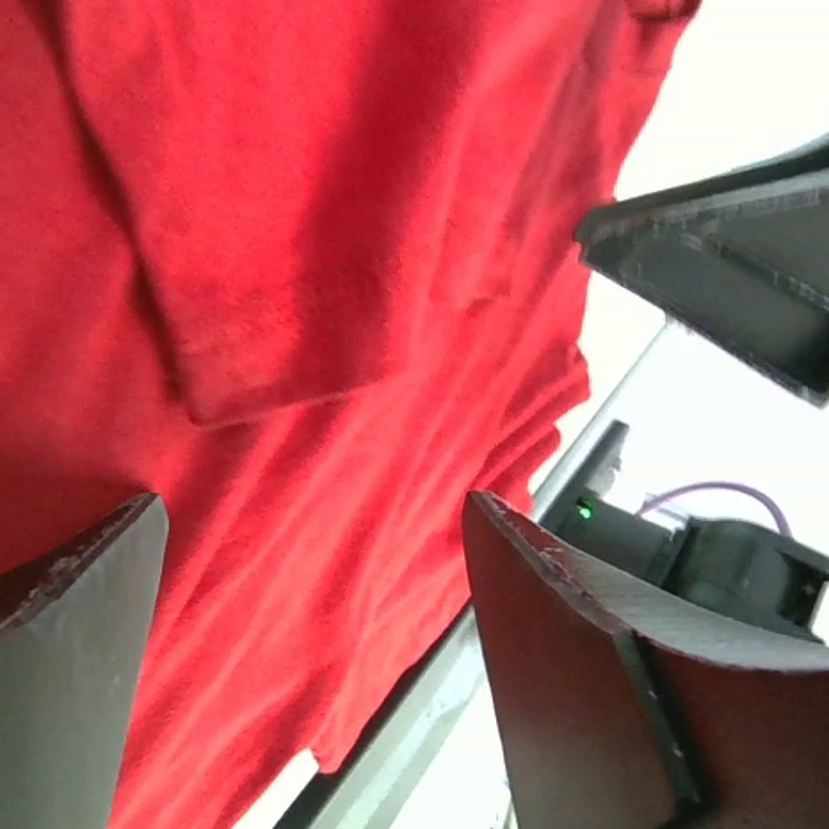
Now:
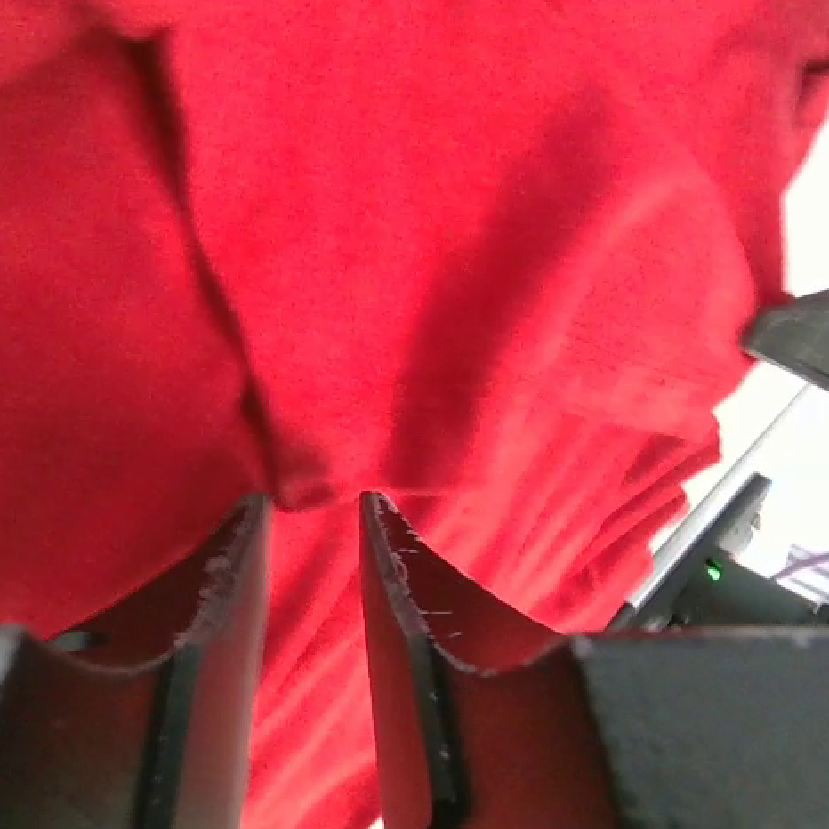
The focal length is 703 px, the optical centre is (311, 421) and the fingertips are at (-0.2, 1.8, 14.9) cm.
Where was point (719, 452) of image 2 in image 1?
[588, 390]
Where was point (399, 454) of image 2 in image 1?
[310, 358]
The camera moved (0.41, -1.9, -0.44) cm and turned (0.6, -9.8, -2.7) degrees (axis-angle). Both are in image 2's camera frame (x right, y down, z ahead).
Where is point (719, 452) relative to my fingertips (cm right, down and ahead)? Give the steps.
Match in image 1: (588, 390)
Lens distortion: small
Without the rotation = (588, 390) rotated by (-0.6, 9.8, 2.7) degrees = (739, 412)
Parallax in y = 412 - 452 = -40 px
Pixels from centre = 412 - 421 = -9 px
Depth = (focal length × move down - pixels from centre × move ahead) / parallax = (703 × (-1.9) - (-9) × (-0.44)) / (-40) = (-1335.7 - 3.96) / (-40) = -1339.66 / (-40) = 33.5 cm
Right of the camera ≈ 19.8 cm
Down from the camera ≈ 1.5 cm
From the fingertips = (right, down, depth) - fingertips = (19.8, 1.5, 33.5) - (-0.2, 1.8, 14.9) = (20.0, -0.3, 18.6) cm
Between the fingers? no
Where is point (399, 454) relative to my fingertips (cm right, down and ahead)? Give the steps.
Match in image 1: (310, 358)
Lens distortion: small
Without the rotation = (310, 358) rotated by (-0.6, 9.8, 2.7) degrees = (434, 367)
Parallax in y = 367 - 454 = -87 px
Pixels from centre = 367 - 421 = -54 px
Depth = (focal length × move down - pixels from centre × move ahead) / parallax = (703 × (-1.9) - (-54) × (-0.44)) / (-87) = (-1335.7 - 23.76) / (-87) = -1359.46 / (-87) = 15.6 cm
Right of the camera = (x - centre x) × depth / focal length = (399 - 311) × 15.6 / 703 = 2.0 cm
Down from the camera = (y - centre y) × depth / focal length = (454 - 421) × 15.6 / 703 = 0.7 cm
From the fingertips = (right, down, depth) - fingertips = (2.0, 0.7, 15.6) - (-0.2, 1.8, 14.9) = (2.2, -1.1, 0.7) cm
Between the fingers? maybe
